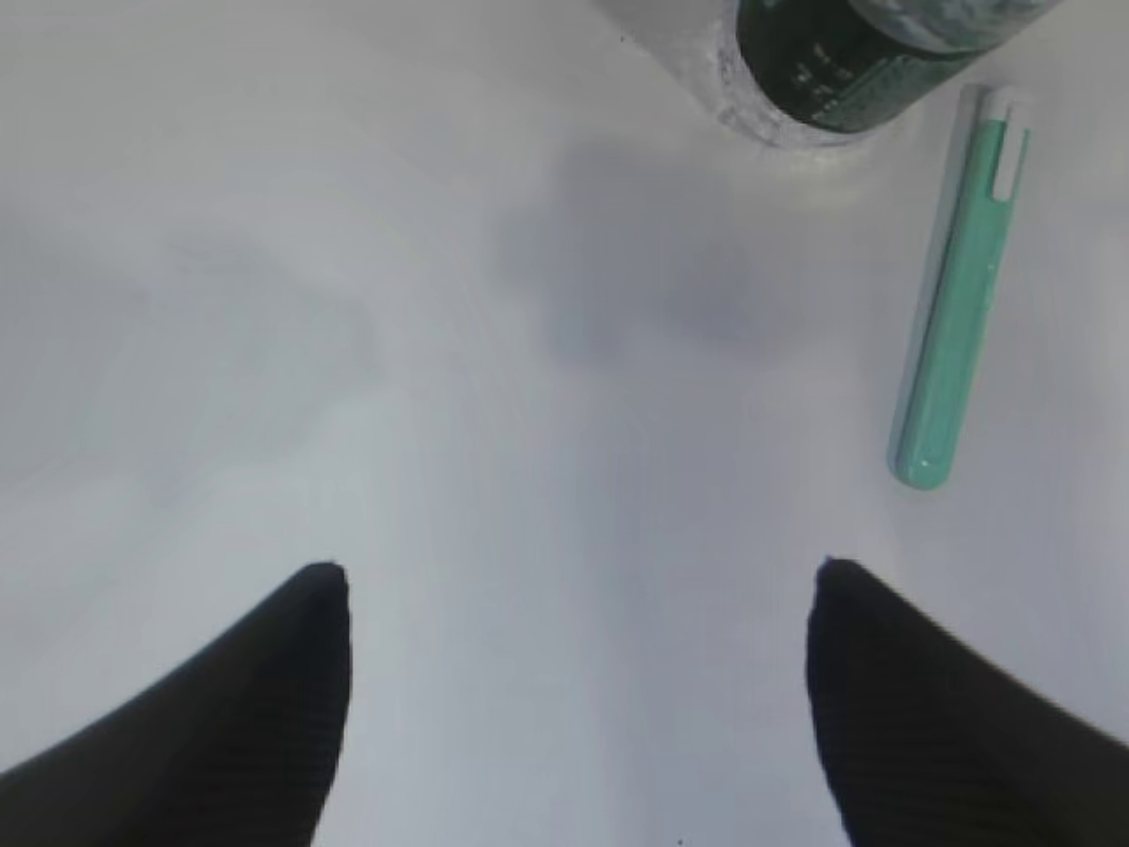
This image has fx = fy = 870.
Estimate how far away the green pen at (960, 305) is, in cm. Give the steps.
Actual size ≈ 12.6 cm
Edges: (917, 487), (1013, 89)
Apparent size = √((1013 - 917)² + (487 - 89)²) = 409 px
Depth = focal length · actual size / apparent size = 870 · 12.6 / 409 = 26.8 cm
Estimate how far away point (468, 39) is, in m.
0.261
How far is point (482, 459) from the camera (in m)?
0.262
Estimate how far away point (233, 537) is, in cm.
25.4
